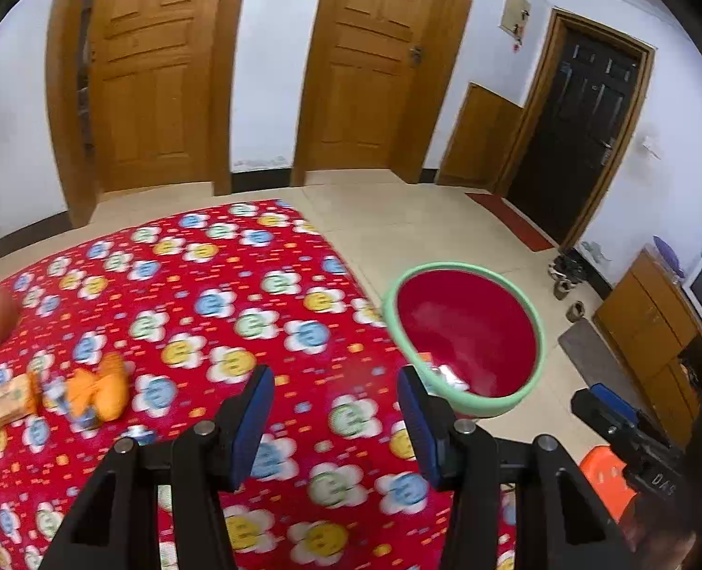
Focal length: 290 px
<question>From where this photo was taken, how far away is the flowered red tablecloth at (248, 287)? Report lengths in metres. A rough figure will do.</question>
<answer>Estimated at 0.29 metres.</answer>
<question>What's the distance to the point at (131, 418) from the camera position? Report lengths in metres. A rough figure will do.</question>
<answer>0.16 metres.</answer>
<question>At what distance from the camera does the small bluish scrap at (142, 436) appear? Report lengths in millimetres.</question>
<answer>150 millimetres or so.</answer>
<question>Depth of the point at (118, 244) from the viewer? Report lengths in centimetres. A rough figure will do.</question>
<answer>I'd say 29 centimetres.</answer>
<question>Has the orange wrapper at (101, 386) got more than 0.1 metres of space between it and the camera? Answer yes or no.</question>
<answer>Yes.</answer>
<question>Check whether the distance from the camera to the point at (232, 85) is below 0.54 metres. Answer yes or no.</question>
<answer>No.</answer>
